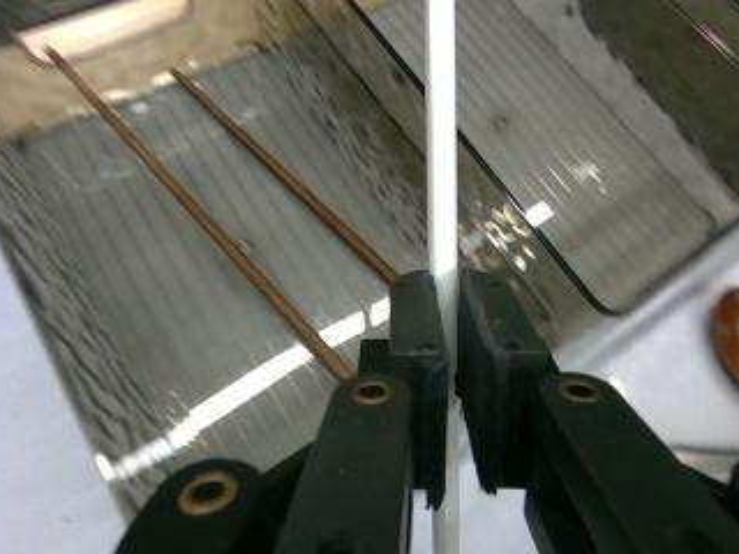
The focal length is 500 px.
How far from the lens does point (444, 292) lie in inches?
3.77

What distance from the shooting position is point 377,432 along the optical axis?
0.062m

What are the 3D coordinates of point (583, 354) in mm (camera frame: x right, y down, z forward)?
(113, 41, 257)

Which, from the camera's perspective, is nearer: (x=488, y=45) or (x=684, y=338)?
(x=684, y=338)

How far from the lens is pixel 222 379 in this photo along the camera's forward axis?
0.242m

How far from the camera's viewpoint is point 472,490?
23.1cm

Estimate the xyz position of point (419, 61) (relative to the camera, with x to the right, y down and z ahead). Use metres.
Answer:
(0.032, -0.139, 0.319)

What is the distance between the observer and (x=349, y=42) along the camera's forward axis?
0.245 meters

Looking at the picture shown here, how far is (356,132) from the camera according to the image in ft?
0.901

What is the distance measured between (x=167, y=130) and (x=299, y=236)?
102 millimetres

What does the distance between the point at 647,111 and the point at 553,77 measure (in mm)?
64

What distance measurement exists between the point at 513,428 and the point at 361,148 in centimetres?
22.4

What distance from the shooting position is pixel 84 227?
0.269m

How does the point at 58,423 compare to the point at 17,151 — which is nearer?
the point at 58,423

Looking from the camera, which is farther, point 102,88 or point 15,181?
point 102,88

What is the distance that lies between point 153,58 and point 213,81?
34 mm

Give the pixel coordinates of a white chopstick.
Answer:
(442, 139)

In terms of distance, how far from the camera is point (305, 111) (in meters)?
0.302
